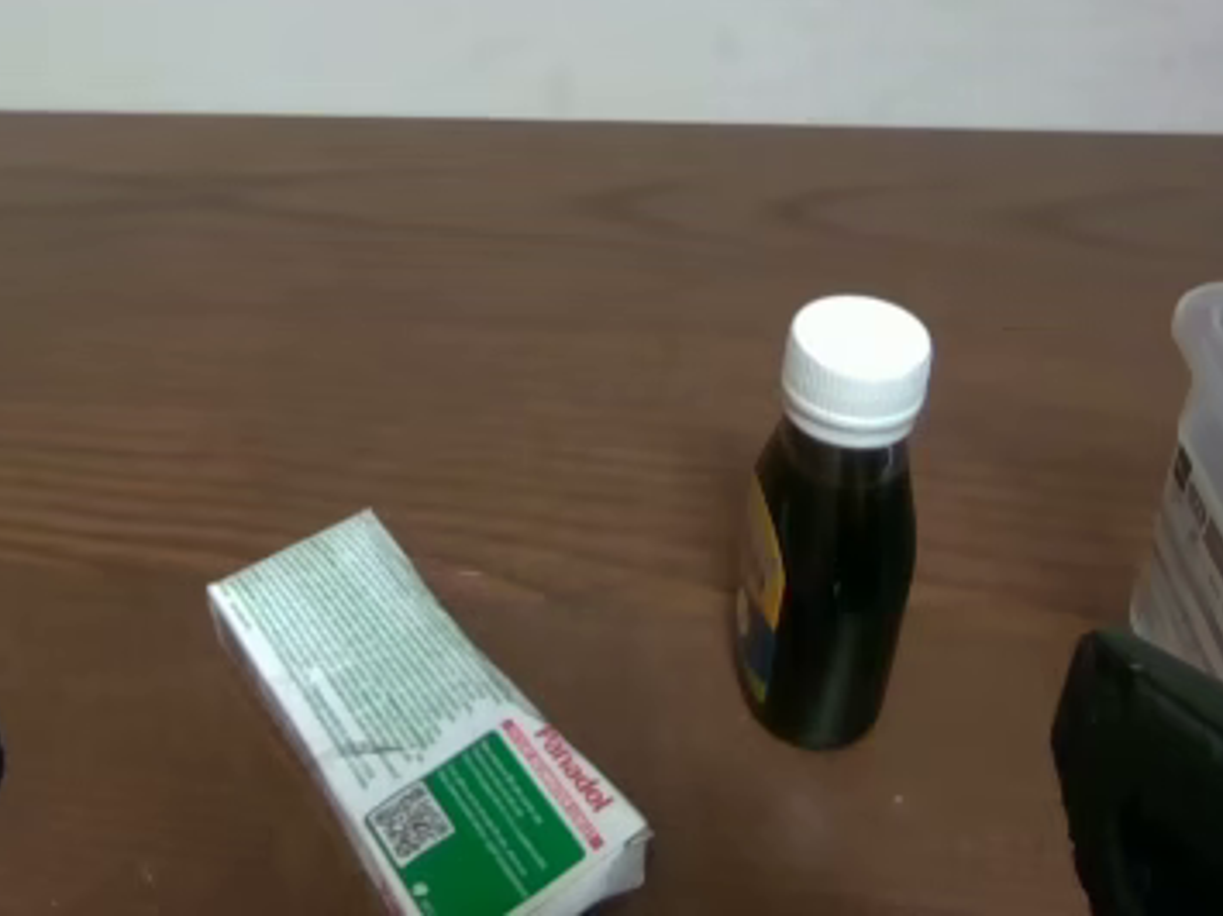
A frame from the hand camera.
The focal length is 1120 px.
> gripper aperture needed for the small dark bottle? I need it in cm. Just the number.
3.7
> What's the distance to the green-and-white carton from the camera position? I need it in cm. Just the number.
22.9
